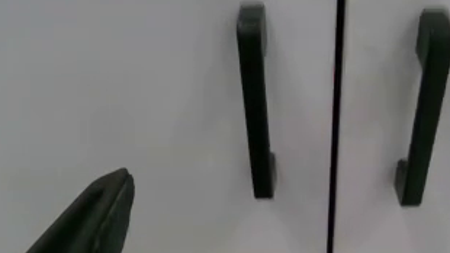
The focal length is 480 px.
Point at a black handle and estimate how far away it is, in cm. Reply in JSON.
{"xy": [436, 23], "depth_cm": 19.9}
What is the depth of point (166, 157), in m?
0.275
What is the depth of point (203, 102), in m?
0.251
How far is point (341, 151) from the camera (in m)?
0.261
